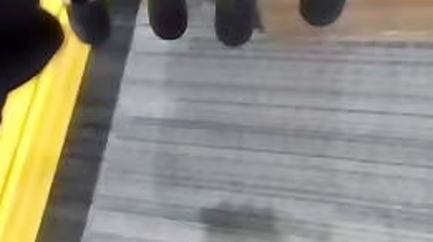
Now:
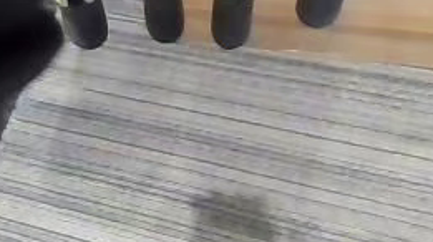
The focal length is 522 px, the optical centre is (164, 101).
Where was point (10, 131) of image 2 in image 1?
[111, 150]
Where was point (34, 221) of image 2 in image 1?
[152, 238]
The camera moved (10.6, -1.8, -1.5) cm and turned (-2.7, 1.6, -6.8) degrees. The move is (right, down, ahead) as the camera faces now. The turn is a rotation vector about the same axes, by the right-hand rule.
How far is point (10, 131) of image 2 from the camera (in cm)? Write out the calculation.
Same point in image 1: (111, 150)
Lens distortion: small
Without the rotation = (111, 150) rotated by (2.7, -1.6, 6.8) degrees = (92, 118)
Shift in x = 92 - 10 = 82 px
Pixels from centre = 92 - 164 = -72 px
Depth = (focal length * move right - pixels from centre * move ahead) / shift = (522 * 10.6 - (-72) * (-1.5)) / 82 = (5533.2 - 108) / 82 = 5425.2 / 82 = 66.2 cm
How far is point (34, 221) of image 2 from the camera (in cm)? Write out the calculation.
Same point in image 1: (152, 238)
Lens distortion: small
Without the rotation = (152, 238) rotated by (2.7, -1.6, 6.8) degrees = (123, 209)
Shift in x = 123 - 34 = 89 px
Pixels from centre = 123 - 164 = -41 px
Depth = (focal length * move right - pixels from centre * move ahead) / shift = (522 * 10.6 - (-41) * (-1.5)) / 89 = (5533.2 - 61.5) / 89 = 5471.7 / 89 = 61.5 cm
